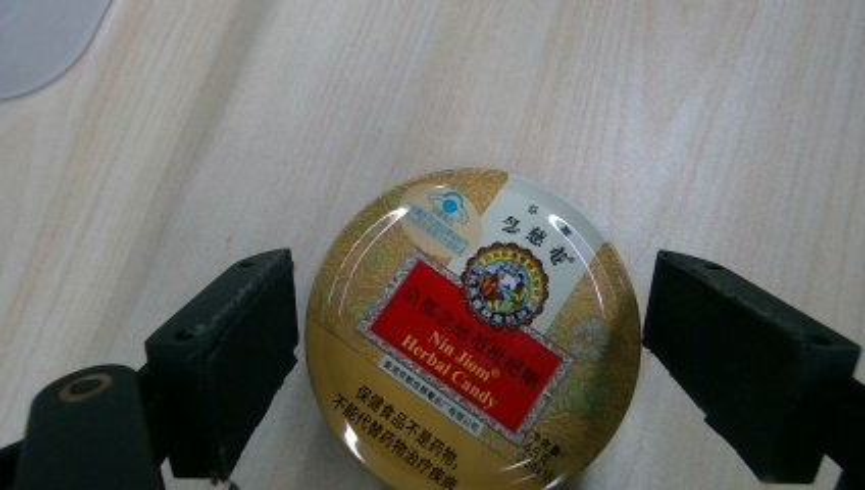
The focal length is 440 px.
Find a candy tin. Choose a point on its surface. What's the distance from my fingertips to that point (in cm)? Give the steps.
Where the fingertips would meet: pixel (470, 274), depth ≈ 11.4 cm
Candy tin: pixel (472, 317), depth ≈ 9.3 cm
Forward = object depth − fingertip depth = 9.3 − 11.4 = -2.1 cm
Right of the fingertips ≈ -0.1 cm
Down from the fingertips ≈ 0.8 cm
Total distance = √(forward² + right² + down²) = √((-2.1)² + (-0.1)² + 0.8²) = 2.2 cm
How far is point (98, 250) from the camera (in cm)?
11.7
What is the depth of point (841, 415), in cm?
6.1
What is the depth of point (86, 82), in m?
0.125
